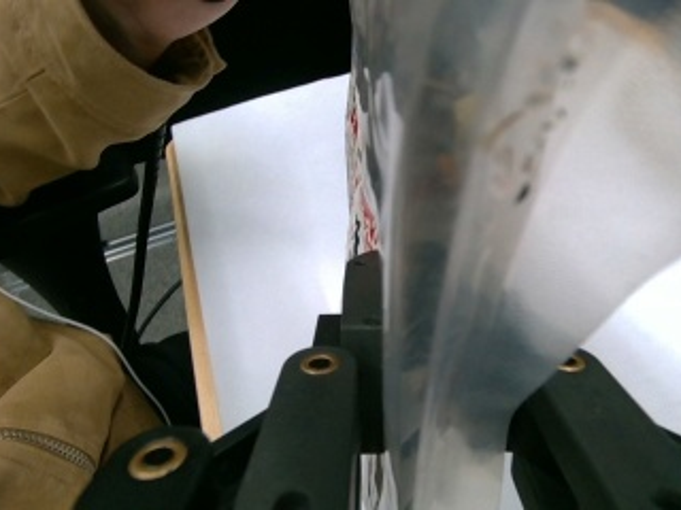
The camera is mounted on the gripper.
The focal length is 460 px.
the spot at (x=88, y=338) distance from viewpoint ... 34.2 centimeters
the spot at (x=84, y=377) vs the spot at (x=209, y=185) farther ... the spot at (x=209, y=185)
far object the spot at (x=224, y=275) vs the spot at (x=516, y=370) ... the spot at (x=224, y=275)
